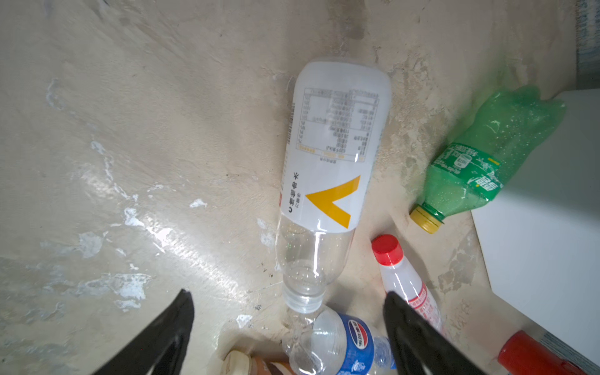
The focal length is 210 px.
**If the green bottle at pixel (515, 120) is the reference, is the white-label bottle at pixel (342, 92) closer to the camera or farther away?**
Closer.

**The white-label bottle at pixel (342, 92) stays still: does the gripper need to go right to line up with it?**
Yes.

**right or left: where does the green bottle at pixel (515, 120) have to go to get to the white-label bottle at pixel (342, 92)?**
Left.

